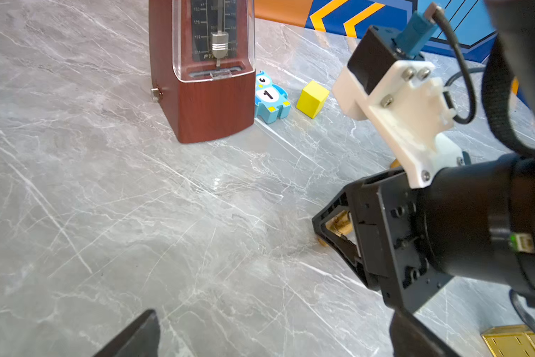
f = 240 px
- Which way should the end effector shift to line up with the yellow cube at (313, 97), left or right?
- right
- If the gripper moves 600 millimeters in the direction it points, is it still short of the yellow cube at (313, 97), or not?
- no
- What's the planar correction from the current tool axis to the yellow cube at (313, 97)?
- 48 millimeters to the right, 45 millimeters up
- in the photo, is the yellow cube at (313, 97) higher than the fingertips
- yes
